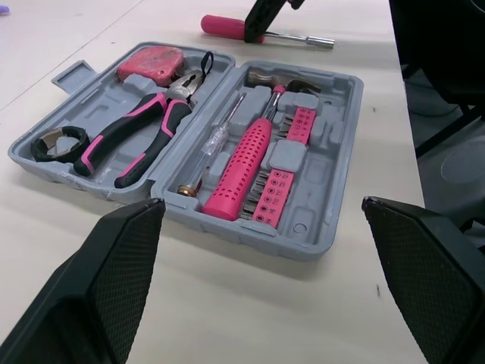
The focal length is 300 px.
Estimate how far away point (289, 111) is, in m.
0.258
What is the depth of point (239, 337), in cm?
15.3
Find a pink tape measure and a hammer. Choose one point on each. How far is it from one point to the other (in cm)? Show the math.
Pink tape measure: pixel (152, 62), depth ~ 30.1 cm
Hammer: pixel (242, 162), depth ~ 20.9 cm
Gap in the image plane ~ 14.2 cm
Depth gap = 30.1 - 20.9 = 9.2 cm
Distance = sqrt(gap in the image plane**2 + depth gap**2) = sqrt(14.2**2 + 9.2**2) = 16.9 cm
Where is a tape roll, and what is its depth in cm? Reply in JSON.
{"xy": [57, 143], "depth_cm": 23.8}
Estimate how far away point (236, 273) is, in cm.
17.6
